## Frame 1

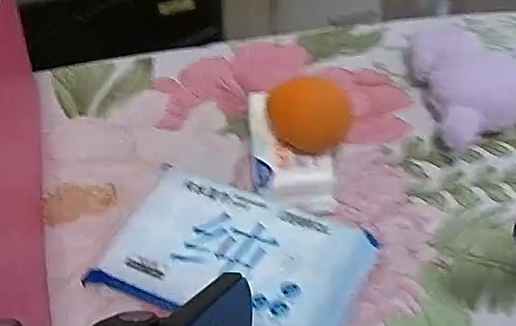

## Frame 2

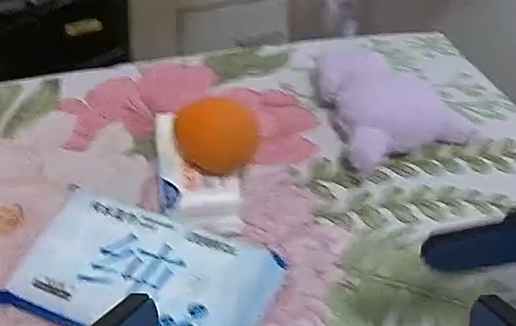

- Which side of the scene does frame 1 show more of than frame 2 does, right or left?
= left
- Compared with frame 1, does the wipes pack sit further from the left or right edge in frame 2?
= right
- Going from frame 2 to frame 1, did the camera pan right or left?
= left
